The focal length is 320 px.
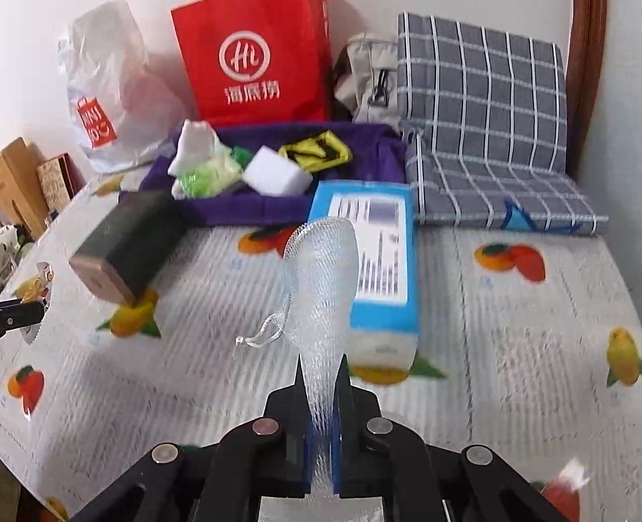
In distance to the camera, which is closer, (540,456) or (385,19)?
(540,456)

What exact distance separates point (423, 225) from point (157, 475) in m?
0.33

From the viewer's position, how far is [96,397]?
8.67 inches

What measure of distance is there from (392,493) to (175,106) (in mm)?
617

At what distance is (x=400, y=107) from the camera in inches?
14.87

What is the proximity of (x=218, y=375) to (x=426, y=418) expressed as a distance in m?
0.16

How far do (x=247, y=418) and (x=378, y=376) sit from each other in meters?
0.10

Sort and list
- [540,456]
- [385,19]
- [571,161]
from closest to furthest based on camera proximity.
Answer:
[540,456], [385,19], [571,161]

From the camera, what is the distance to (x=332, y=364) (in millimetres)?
102

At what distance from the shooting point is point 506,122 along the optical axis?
1.205 feet

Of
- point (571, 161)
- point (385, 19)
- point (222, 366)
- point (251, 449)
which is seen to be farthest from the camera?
point (571, 161)

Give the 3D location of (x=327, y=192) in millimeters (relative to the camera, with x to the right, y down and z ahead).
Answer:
(6, -62, 289)

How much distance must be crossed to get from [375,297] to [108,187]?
54.5 cm

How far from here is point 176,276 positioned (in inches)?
12.50

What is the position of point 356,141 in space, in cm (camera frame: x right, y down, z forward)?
(5.4, -18.2, 46.3)

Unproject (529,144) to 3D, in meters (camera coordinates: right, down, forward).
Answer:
(0.300, -0.173, 0.372)

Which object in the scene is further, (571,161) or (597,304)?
(571,161)

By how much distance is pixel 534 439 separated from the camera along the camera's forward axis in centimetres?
16.9

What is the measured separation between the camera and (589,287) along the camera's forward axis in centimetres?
25.5

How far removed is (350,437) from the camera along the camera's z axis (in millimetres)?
72

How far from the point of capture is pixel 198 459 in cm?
6.6

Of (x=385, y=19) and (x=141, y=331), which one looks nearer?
(x=141, y=331)

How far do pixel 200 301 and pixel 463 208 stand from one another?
0.28 metres
